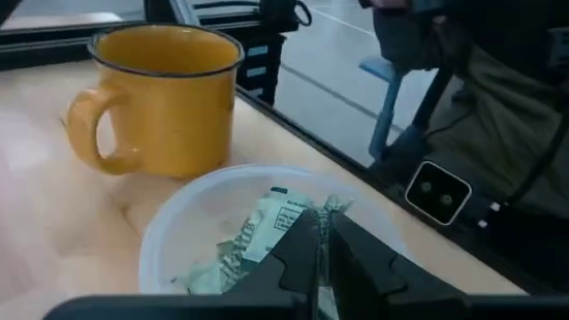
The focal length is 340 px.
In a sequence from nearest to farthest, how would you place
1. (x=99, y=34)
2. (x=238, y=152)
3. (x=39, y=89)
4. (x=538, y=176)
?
(x=99, y=34)
(x=238, y=152)
(x=39, y=89)
(x=538, y=176)

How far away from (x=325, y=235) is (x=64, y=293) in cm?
17.6

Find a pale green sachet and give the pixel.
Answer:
(323, 314)

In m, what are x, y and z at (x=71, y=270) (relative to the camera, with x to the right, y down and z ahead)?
(-0.128, 0.067, 0.201)

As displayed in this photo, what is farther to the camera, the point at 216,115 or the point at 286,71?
the point at 286,71

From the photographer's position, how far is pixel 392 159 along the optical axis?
0.742 m

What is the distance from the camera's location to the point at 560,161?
20.04 inches

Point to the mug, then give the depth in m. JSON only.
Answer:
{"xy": [161, 96], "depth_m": 0.229}

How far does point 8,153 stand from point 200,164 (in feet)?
0.504

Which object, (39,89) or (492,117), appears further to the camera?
(492,117)

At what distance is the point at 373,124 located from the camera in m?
1.974

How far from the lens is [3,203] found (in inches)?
9.19

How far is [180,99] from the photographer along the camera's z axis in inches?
9.22

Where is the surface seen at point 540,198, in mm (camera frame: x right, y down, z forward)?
(434, 66, 548)

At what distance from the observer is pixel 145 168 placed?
266 millimetres

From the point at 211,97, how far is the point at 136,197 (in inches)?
3.74

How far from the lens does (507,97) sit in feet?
1.734

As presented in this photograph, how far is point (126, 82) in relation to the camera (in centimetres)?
22.2

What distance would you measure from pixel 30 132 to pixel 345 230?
321 millimetres

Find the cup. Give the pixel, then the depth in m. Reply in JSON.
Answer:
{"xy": [182, 118], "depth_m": 0.245}
